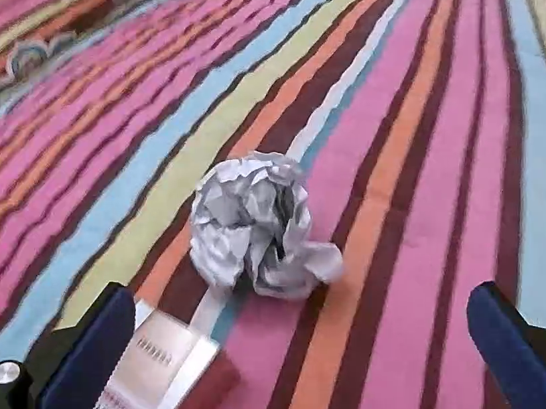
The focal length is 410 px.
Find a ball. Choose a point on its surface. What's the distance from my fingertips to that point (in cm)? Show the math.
Where the fingertips would meet: pixel (306, 282), depth ~ 12.9 cm
Ball: pixel (260, 228), depth ~ 19.0 cm
Ahead = object depth - fingertip depth = 19.0 - 12.9 = 6.1 cm
Right of the fingertips ~ -2.1 cm
Down from the fingertips ~ -0.9 cm
Total distance = sqrt(ahead**2 + right**2 + down**2) = sqrt(6.1**2 + (-2.1)**2 + (-0.9)**2) = 6.5 cm
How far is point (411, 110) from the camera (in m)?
0.308
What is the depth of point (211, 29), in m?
0.465
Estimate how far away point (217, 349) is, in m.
0.152
